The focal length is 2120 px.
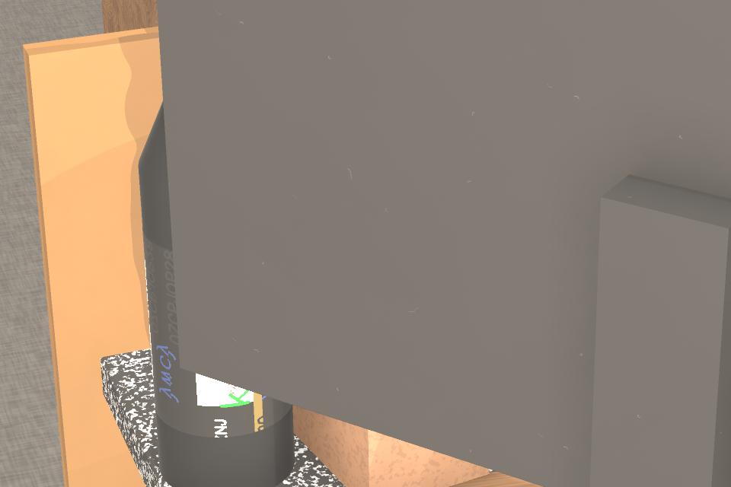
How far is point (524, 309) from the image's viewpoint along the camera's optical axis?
920mm

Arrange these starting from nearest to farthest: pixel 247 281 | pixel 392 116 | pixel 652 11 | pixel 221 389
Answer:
pixel 652 11
pixel 392 116
pixel 247 281
pixel 221 389

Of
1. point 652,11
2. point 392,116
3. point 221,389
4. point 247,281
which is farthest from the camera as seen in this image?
point 221,389

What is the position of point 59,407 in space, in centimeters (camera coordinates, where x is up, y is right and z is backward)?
(-11.1, -20.7, -143.7)

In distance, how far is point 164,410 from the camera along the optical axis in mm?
1150

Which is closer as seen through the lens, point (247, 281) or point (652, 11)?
point (652, 11)

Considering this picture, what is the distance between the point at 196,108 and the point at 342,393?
150 millimetres

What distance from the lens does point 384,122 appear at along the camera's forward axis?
922 millimetres

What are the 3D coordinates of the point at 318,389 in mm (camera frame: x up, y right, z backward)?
(-70, -22, -1007)

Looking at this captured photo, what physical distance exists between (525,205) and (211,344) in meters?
0.208

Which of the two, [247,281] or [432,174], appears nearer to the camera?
[432,174]

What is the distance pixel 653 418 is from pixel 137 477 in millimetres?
668

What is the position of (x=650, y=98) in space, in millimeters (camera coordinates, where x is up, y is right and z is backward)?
(58, 113, -843)

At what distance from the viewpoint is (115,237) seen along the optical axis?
4.553 feet

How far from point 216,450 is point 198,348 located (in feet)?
0.392

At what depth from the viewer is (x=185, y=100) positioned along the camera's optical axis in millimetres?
981

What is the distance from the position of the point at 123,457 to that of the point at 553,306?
61.6cm

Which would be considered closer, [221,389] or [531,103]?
[531,103]

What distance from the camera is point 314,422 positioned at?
3.887ft

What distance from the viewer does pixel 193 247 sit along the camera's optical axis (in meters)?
1.015

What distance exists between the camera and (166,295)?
111.2 cm

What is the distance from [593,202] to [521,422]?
0.396 feet

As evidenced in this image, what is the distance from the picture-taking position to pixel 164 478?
1177 millimetres
